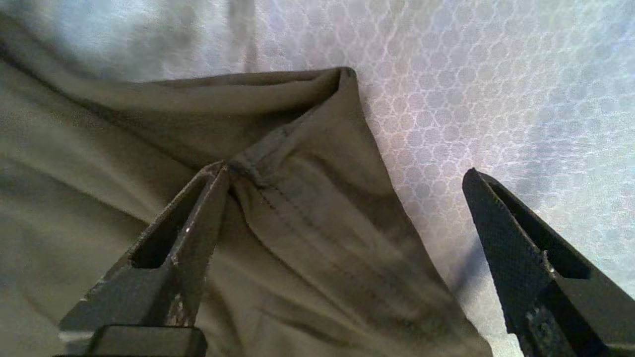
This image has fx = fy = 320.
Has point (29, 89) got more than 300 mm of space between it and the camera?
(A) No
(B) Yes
(A) No
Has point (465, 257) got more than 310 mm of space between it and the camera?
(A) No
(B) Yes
(A) No
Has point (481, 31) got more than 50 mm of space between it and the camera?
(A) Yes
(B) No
(A) Yes
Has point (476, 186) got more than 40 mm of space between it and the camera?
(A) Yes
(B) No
(A) Yes
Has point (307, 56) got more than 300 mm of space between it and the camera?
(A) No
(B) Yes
(A) No
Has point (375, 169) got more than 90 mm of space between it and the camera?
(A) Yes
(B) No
(A) Yes
